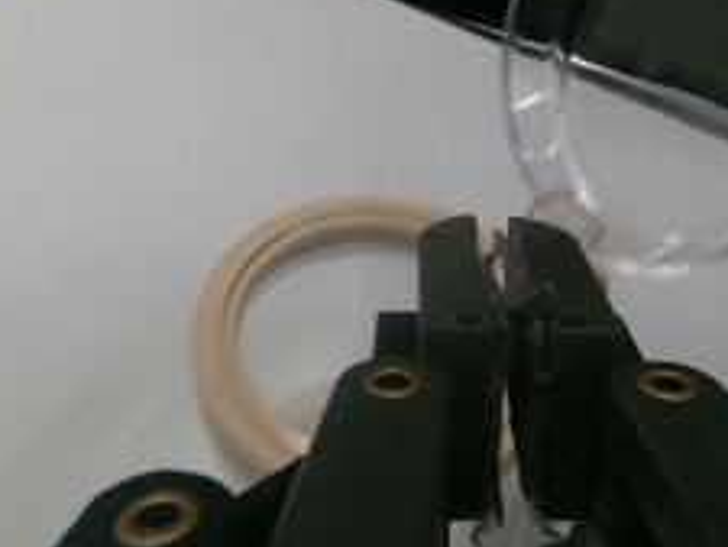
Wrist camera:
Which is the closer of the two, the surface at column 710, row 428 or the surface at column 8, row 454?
the surface at column 710, row 428

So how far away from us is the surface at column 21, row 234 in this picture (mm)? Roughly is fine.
289 mm

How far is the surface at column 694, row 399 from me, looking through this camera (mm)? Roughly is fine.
70 mm

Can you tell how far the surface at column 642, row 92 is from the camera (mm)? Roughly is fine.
148 mm

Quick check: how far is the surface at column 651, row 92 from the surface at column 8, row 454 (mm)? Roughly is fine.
216 mm

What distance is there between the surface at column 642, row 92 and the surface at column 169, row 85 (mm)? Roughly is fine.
260 mm

